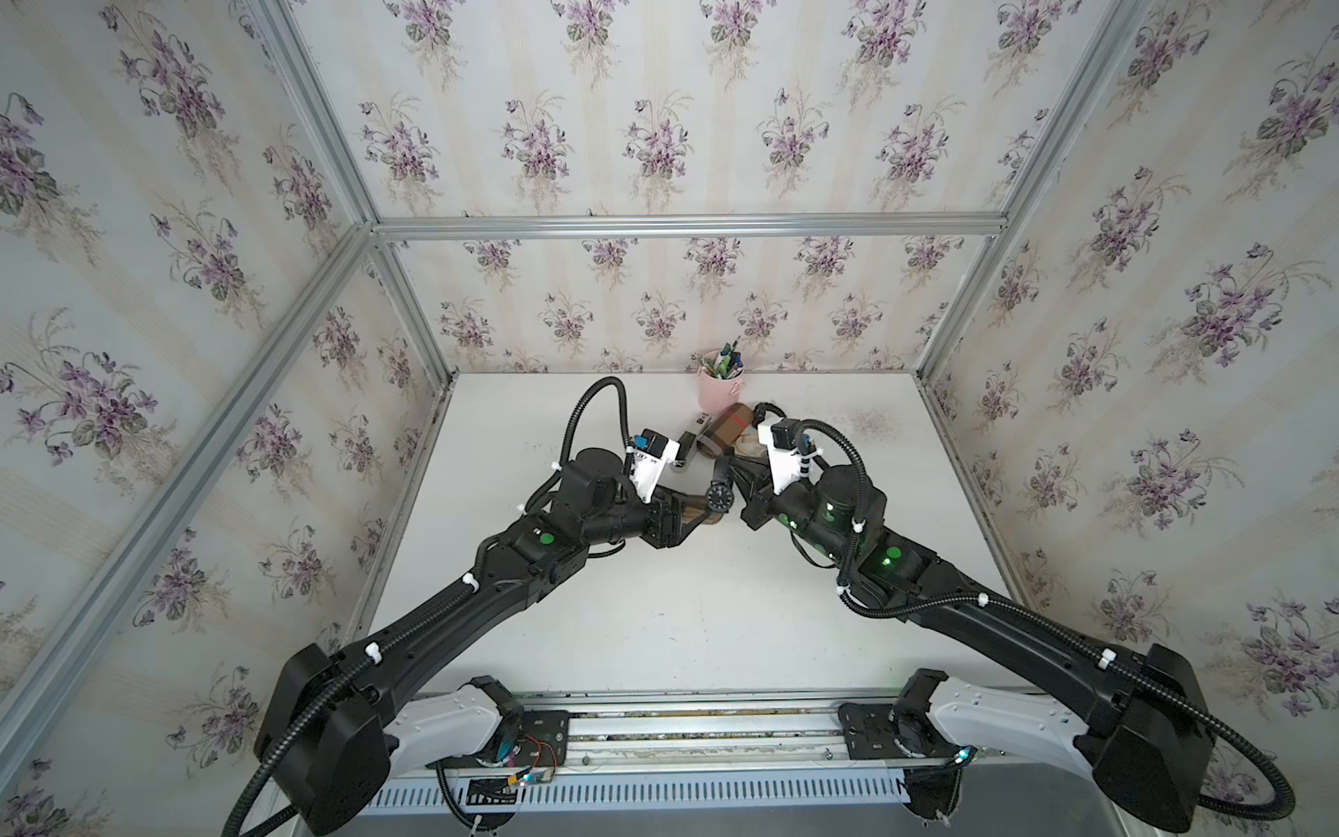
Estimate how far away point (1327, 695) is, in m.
0.53
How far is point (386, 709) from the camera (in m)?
0.42
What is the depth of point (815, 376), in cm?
125.0
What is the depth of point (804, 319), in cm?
115.4
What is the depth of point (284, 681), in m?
0.40
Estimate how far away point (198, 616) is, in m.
0.62
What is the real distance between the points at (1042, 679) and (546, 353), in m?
1.05
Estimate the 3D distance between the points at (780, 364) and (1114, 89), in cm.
72.6
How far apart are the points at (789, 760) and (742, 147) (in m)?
0.98
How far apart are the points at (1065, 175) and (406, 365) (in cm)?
129.8
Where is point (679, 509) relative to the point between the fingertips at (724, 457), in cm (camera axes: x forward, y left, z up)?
-6.6, 6.4, -6.2
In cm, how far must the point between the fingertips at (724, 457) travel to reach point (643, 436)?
12.3
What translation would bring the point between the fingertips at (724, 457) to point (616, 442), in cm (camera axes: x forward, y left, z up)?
-6.0, 14.5, 2.3
